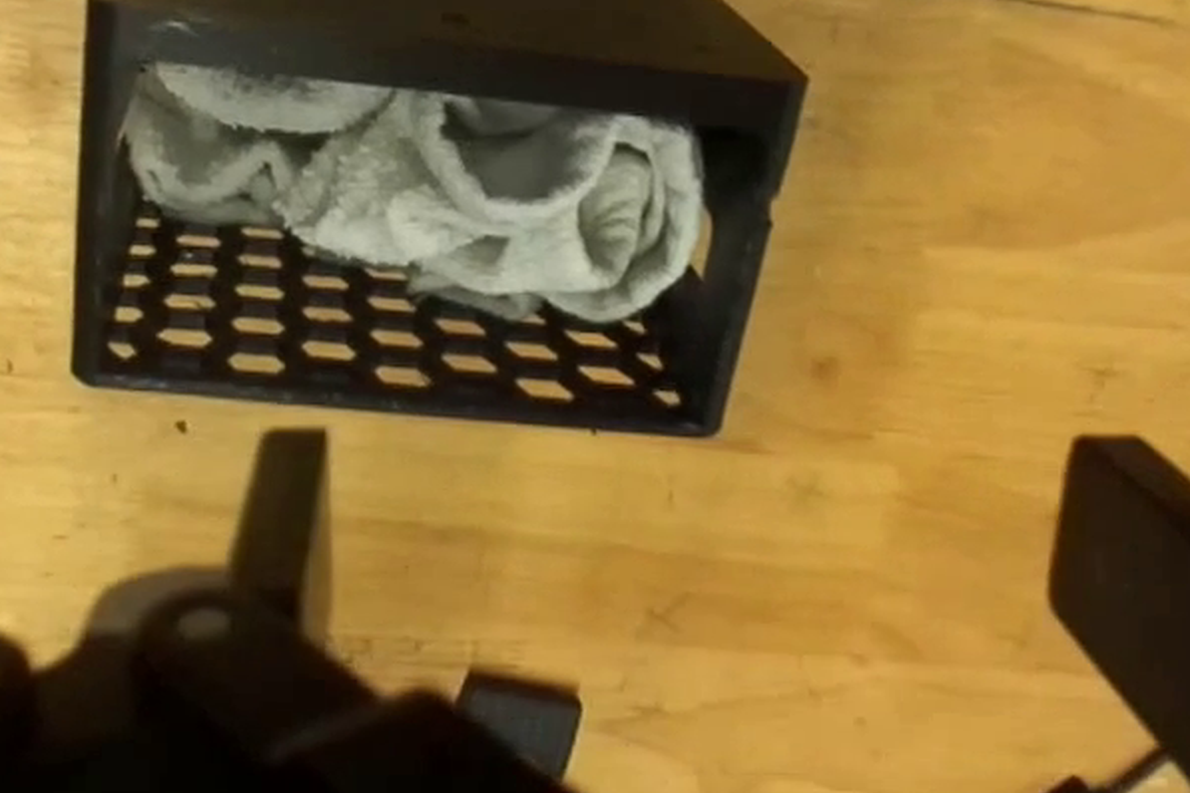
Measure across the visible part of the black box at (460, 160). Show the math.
Real size ≈ 13.3 cm
Opposite edges: (81, 127), (780, 189)
Apparent size = √((780 - 81)² + (189 - 127)²) = 702 px
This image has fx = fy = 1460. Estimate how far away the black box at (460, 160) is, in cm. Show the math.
Distance from the camera = focal length × real size / apparent size = 1460 × 13.3 / 702 = 27.7 cm
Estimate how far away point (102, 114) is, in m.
0.266
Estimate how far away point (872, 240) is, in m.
0.439
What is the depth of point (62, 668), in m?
0.119
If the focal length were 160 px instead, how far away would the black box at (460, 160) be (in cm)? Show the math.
Distance from the camera = focal length × real size / apparent size = 160 × 13.3 / 702 = 3.0 cm
